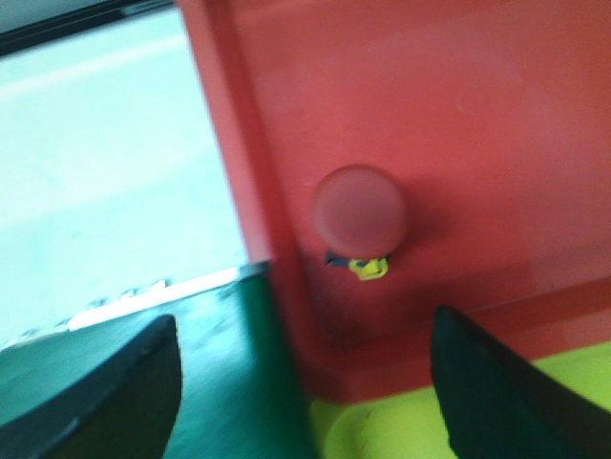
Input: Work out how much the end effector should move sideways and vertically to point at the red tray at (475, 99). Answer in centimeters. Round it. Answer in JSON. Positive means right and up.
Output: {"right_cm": 9, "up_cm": 4}
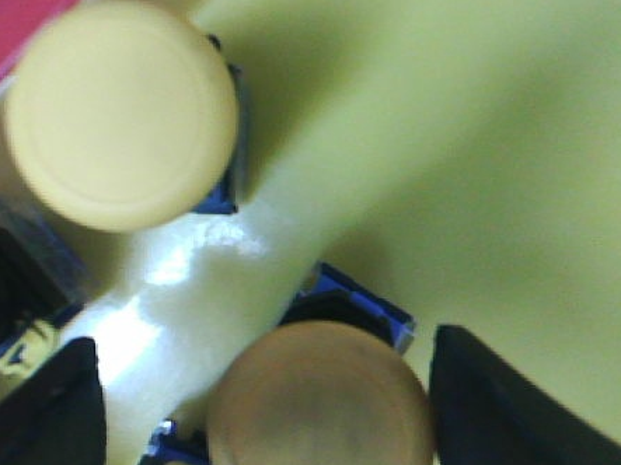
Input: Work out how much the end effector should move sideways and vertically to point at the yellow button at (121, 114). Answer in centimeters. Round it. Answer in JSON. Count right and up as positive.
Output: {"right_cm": -3, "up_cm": 4}
